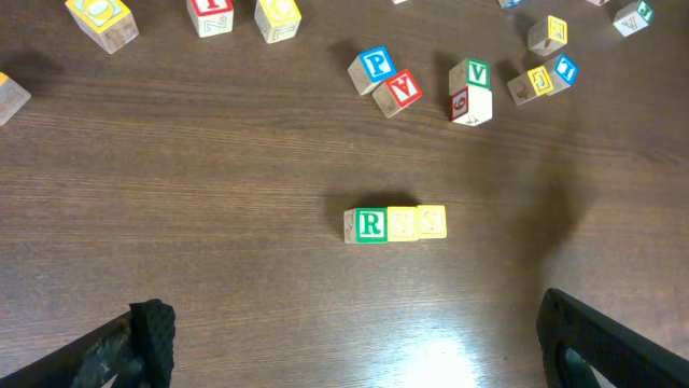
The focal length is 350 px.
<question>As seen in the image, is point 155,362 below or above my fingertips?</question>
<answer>Below</answer>
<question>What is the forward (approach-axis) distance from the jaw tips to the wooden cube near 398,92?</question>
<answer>273 millimeters</answer>
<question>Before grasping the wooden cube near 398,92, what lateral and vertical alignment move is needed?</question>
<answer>Right: 52 millimeters, then up: 13 millimeters</answer>
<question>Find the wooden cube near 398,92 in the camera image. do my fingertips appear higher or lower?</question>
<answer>Lower</answer>
